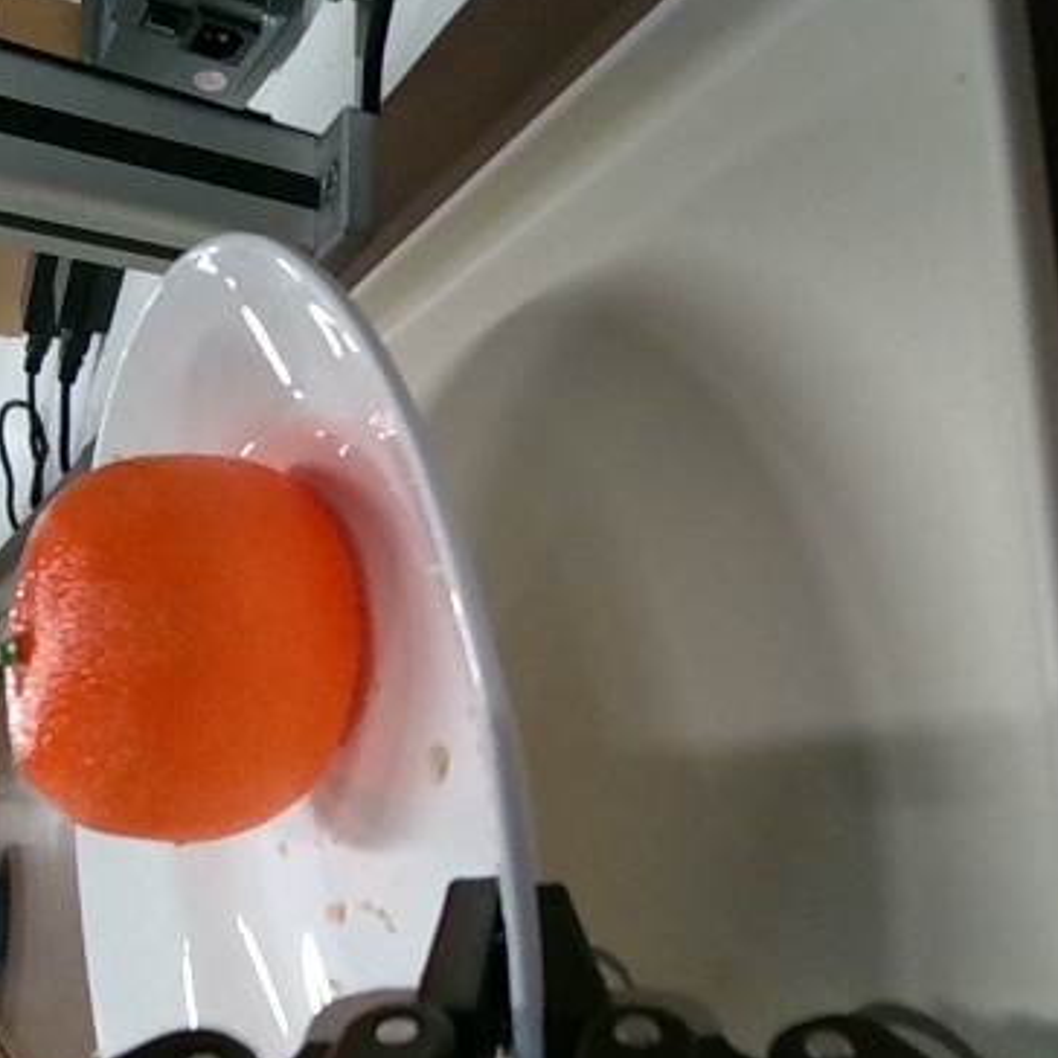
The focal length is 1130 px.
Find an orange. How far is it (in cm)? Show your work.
Position in the image: (190, 617)
Opposite edges: (186, 457), (186, 841)
Size in the image = 841 - 457 = 384 px
Physical size: about 7.0 cm
Distance = focal length * physical size / size in the image = 1130 * 7.0 / 384 = 20.6 cm
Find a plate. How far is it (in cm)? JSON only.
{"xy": [286, 917], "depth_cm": 24.5}
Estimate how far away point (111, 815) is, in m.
0.196
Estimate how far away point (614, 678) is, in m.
0.197
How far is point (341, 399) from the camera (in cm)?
20.8
